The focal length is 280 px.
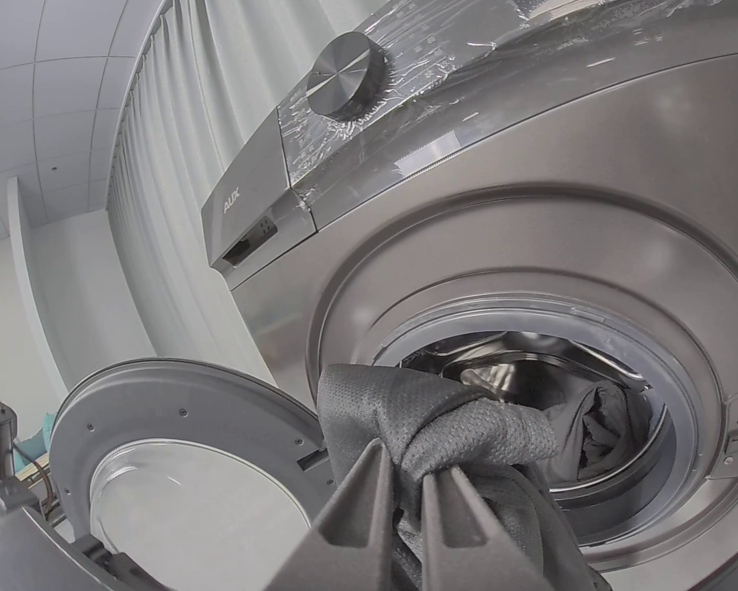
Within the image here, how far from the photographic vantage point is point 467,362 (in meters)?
0.55

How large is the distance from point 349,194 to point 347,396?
14.5 centimetres

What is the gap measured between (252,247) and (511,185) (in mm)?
258

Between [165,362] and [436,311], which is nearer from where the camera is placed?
[436,311]

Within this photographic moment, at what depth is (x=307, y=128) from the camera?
0.19 metres

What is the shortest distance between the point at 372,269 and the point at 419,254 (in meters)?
0.04

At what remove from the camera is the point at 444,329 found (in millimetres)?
194

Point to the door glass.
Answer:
(196, 514)

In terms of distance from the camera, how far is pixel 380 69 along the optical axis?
13.9 centimetres

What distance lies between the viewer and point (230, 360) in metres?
1.69

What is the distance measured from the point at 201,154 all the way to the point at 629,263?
1.61 metres

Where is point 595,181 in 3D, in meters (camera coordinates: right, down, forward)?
(0.114, -0.059, 0.106)

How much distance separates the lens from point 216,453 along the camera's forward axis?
26.5cm

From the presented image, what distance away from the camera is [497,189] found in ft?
0.45

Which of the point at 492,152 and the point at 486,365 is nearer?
the point at 492,152

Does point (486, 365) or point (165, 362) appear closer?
point (165, 362)

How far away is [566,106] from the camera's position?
0.325ft

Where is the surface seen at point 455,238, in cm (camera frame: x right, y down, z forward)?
(5.5, -3.7, 17.1)
